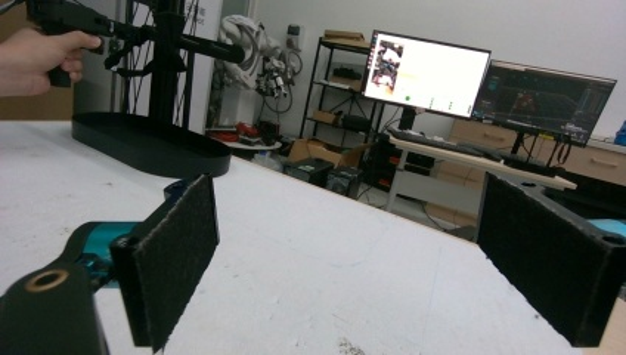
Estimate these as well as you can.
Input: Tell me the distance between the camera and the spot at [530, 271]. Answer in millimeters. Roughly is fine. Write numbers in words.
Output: Seventy-seven millimetres
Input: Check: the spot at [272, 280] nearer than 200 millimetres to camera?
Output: No
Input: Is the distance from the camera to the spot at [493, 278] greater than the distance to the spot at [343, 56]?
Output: No
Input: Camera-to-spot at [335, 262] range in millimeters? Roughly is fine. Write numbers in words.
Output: Three hundred seventeen millimetres
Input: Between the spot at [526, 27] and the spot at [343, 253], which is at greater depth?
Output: The spot at [526, 27]
